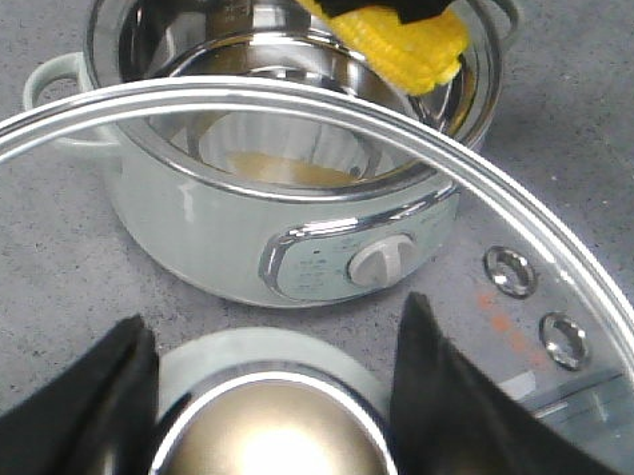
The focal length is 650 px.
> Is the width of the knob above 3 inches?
no
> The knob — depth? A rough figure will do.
14 inches
